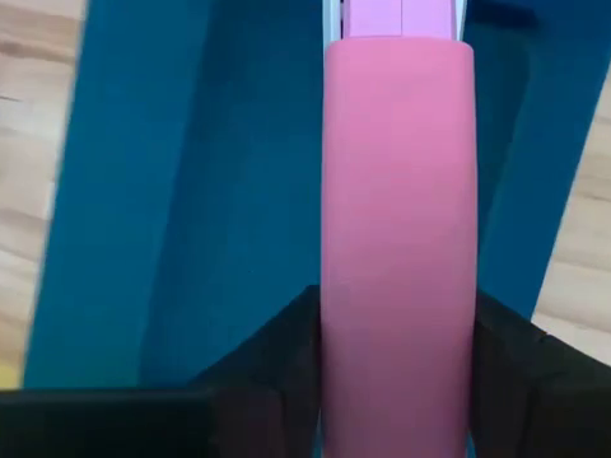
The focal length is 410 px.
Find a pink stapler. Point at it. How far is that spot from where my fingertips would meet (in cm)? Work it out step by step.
Where the fingertips would meet: pixel (386, 302), depth ~ 10.9 cm
Pink stapler: pixel (397, 216), depth ~ 8.1 cm
Ahead = object depth - fingertip depth = 8.1 - 10.9 = -2.8 cm
Right of the fingertips ~ 0.0 cm
Down from the fingertips ~ -2.1 cm
Straight-line distance = sqrt(ahead**2 + right**2 + down**2) = sqrt((-2.8)**2 + 0.0**2 + (-2.1)**2) = 3.5 cm
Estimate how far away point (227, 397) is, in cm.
3.8
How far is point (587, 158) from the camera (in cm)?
19.4
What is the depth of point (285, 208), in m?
0.215
